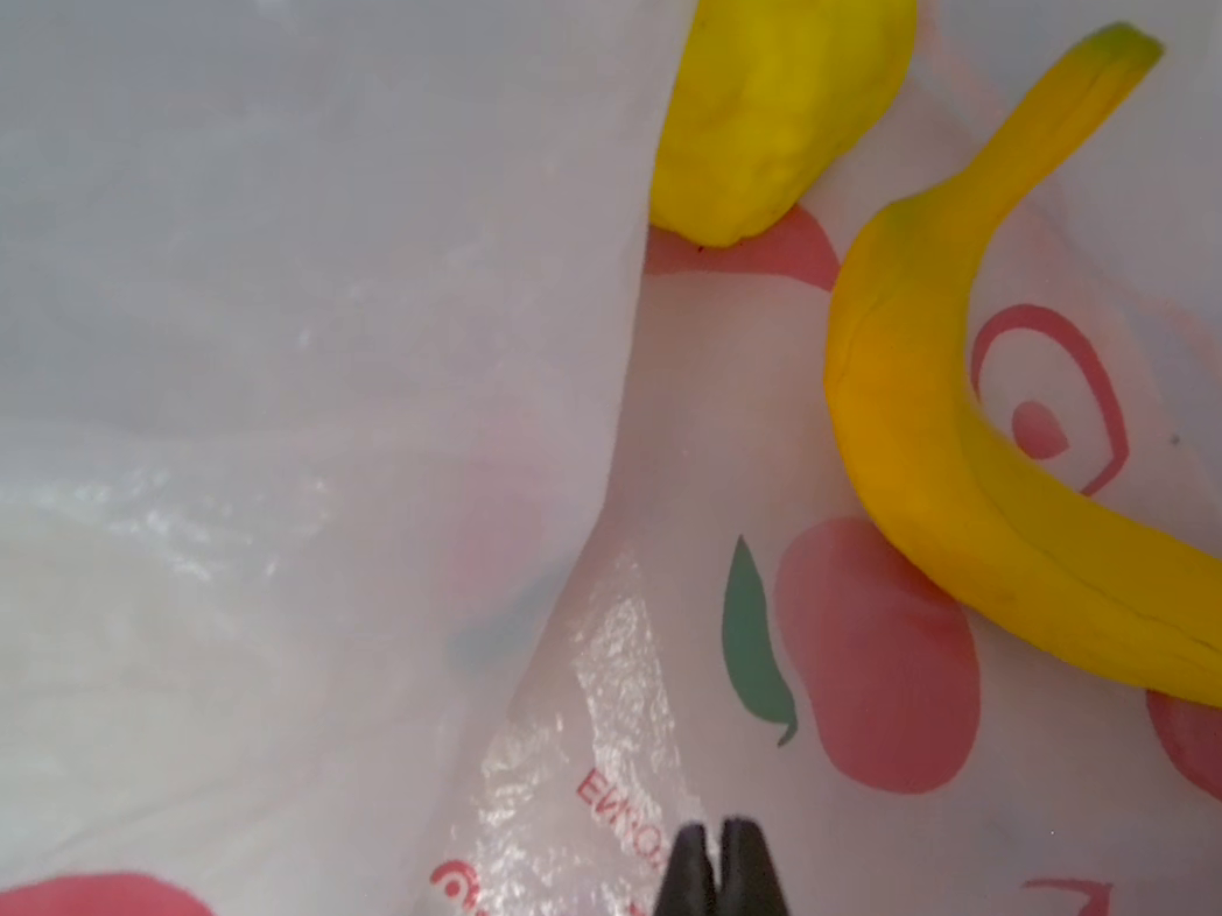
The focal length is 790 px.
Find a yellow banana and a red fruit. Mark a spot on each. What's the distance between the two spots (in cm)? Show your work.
Yellow banana: at (1105, 592), depth ≈ 17.4 cm
Red fruit: at (872, 626), depth ≈ 18.8 cm
Difference across the image ≈ 5.0 cm
Depth difference = 18.8 - 17.4 = 1.4 cm
Distance = sqrt(difference across the image^2 + depth difference^2) = sqrt(5.0^2 + 1.4^2) = 5.2 cm
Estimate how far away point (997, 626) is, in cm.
19.5
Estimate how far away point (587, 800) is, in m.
0.169
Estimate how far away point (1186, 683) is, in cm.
18.0
